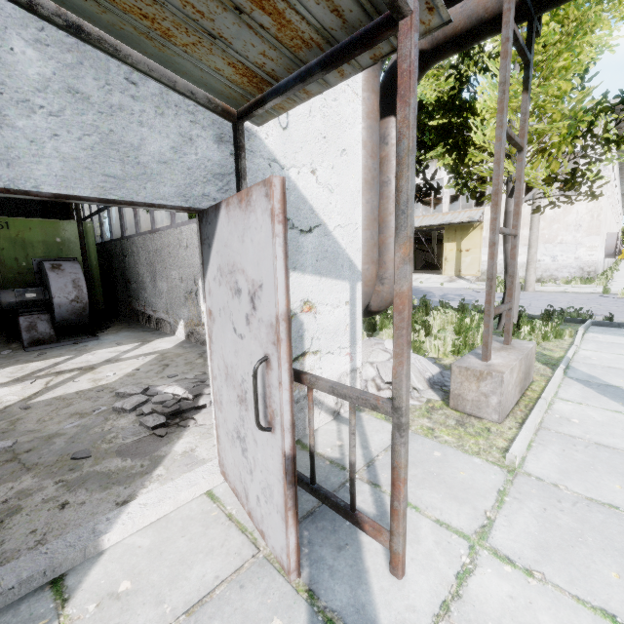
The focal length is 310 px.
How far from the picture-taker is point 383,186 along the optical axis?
528 centimetres

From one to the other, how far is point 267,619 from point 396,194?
2323 mm

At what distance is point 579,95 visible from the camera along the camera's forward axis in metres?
5.99

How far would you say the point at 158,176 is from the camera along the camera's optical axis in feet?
6.98

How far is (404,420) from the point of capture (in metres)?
1.69

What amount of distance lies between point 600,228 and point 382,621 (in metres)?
24.8

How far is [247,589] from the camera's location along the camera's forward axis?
183cm

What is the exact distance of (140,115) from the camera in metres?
2.02

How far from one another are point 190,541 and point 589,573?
98.8 inches

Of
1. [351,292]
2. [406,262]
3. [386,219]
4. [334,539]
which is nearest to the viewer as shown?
[406,262]

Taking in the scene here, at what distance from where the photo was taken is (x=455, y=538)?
212 cm

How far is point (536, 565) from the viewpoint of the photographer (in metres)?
1.92

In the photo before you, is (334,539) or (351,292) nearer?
(334,539)

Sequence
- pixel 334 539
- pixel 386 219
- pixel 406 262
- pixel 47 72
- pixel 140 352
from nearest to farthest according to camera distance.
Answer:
pixel 406 262, pixel 47 72, pixel 334 539, pixel 386 219, pixel 140 352

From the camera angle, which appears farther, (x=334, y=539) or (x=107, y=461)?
(x=107, y=461)

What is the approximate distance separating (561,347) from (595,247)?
58.9 feet

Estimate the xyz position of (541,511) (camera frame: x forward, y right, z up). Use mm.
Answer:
(2322, 1709, -1484)

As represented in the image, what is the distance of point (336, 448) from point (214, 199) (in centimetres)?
258

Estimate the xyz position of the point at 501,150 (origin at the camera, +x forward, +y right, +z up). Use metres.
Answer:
(3.44, 2.09, 1.78)

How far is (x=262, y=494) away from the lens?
6.41 feet

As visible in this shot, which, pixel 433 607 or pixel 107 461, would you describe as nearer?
pixel 433 607

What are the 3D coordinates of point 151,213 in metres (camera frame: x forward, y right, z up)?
(8.03, -4.13, 2.55)

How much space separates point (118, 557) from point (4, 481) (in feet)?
4.92
